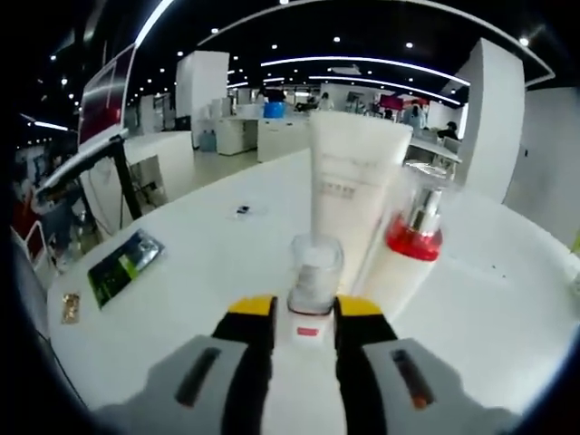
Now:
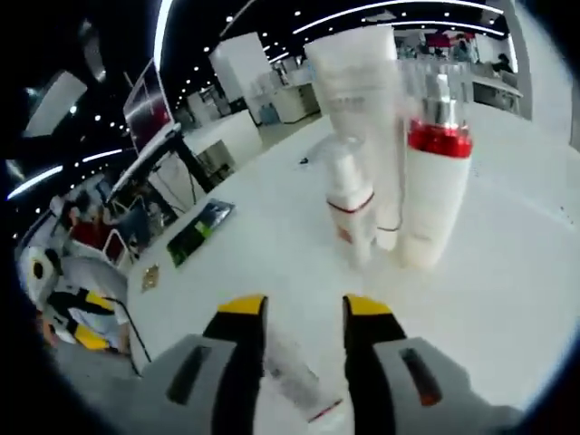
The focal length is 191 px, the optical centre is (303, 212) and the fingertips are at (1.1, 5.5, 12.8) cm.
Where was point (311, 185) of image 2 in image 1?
[249, 241]
